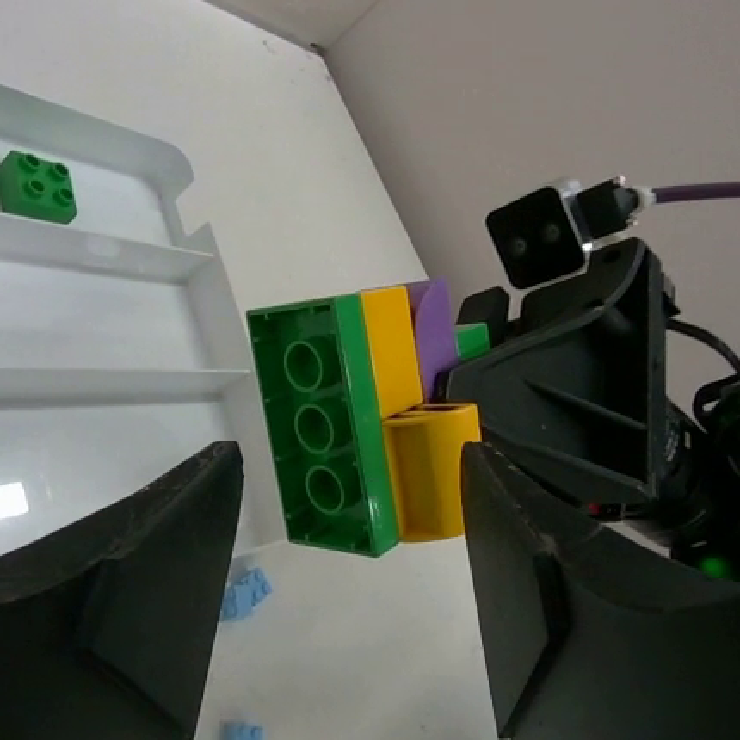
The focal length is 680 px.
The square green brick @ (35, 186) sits 294 millimetres from the gripper's fingertips.
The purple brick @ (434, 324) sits 54 millimetres from the gripper's fingertips.
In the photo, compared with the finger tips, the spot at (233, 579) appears lower.
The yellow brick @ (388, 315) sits 40 millimetres from the gripper's fingertips.
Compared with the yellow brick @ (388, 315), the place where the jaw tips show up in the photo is lower.
